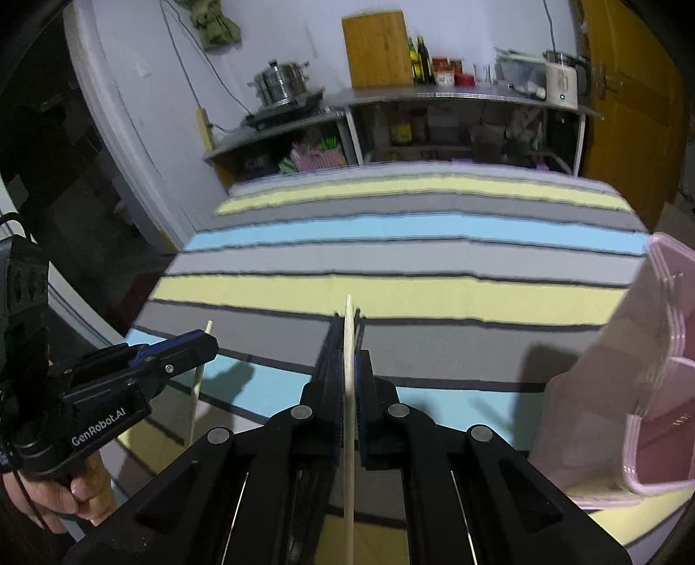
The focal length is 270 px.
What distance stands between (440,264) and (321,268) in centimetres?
12.2

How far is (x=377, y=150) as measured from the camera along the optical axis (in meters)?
1.231

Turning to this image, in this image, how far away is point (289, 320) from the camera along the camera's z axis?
0.815 ft

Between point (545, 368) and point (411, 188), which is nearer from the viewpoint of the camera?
point (545, 368)

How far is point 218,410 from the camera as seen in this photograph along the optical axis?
0.202 meters

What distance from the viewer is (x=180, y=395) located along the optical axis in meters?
0.220

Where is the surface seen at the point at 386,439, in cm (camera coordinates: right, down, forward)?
(1.2, 4.3, 6.9)

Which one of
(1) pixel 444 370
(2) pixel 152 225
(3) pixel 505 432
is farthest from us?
(2) pixel 152 225

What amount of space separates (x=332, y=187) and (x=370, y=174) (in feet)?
0.216

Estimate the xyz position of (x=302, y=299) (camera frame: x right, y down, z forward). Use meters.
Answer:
(-0.042, 0.009, 0.262)

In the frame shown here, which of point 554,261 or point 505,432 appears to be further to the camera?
point 554,261

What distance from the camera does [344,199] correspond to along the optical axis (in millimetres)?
367

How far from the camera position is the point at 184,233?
111.6 cm

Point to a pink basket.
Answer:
(643, 391)

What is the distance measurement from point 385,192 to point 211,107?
1.311 m

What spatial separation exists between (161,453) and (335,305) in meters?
0.236

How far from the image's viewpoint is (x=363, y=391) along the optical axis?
0.088 m

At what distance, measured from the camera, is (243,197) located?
1.535 ft
